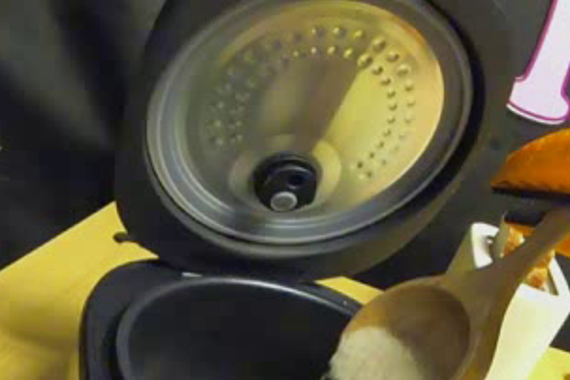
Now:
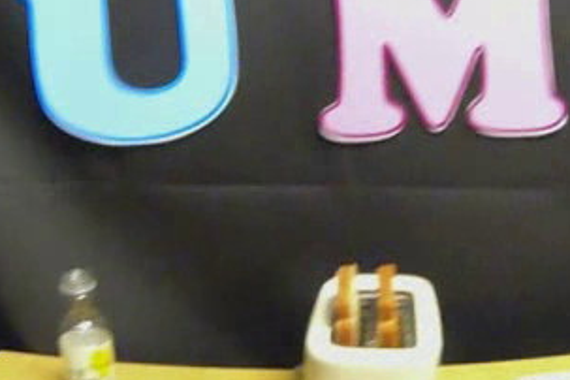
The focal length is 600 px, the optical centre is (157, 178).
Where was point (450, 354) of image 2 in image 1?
hidden
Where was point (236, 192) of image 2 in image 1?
hidden
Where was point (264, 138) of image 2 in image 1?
hidden
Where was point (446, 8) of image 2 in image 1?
out of view
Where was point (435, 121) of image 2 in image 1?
out of view
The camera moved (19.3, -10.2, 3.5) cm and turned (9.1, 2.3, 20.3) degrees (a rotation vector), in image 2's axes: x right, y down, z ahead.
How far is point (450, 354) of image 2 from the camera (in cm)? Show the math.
Match in image 1: hidden, so can't triangulate
Depth ≈ 76.2 cm
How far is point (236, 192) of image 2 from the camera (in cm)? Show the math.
Match in image 1: hidden, so can't triangulate
Depth ≈ 79.9 cm
